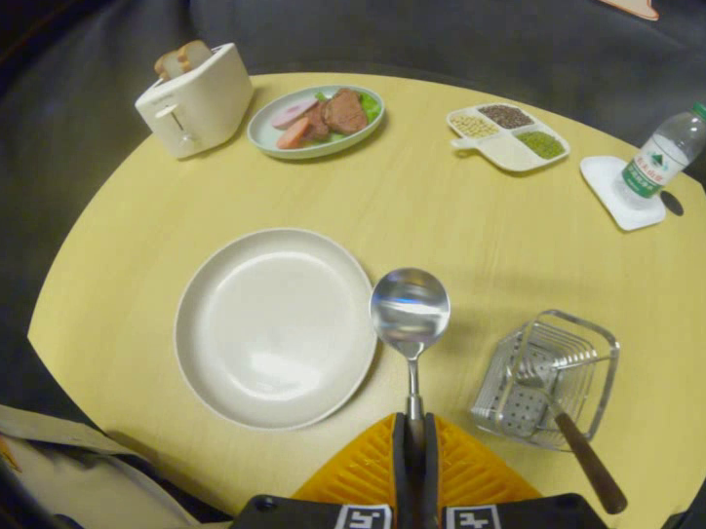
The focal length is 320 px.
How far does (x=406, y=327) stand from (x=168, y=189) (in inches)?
19.51

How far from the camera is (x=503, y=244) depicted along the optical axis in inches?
12.97

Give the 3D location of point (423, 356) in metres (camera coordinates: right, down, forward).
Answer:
(0.065, 0.099, 0.285)

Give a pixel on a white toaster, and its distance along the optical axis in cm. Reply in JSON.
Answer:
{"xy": [195, 99], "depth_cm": 36.5}

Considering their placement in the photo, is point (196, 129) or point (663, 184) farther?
point (196, 129)

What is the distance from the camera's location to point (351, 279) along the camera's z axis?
0.322m

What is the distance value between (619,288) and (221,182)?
56.2cm

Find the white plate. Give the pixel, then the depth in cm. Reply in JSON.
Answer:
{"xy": [218, 325], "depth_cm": 32.6}

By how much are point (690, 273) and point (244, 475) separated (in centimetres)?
65.4

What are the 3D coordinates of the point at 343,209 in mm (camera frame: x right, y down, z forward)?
(-13, -76, 382)

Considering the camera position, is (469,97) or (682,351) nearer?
(682,351)

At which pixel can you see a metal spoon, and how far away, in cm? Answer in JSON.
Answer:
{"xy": [411, 313], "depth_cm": 17.5}

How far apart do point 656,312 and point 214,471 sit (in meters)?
0.570

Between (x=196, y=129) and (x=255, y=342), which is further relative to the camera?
(x=196, y=129)

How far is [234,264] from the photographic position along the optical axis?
35.0 centimetres

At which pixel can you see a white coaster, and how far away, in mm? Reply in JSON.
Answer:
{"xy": [607, 192], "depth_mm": 339}

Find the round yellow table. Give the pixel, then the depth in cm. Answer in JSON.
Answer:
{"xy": [470, 228], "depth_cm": 34.5}

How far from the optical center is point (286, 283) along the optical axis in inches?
13.26

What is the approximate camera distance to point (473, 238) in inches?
13.31

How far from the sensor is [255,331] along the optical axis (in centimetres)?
31.9

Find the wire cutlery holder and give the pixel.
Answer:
(583,385)

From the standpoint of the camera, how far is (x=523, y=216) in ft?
1.126

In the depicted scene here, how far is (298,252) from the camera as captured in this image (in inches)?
13.82
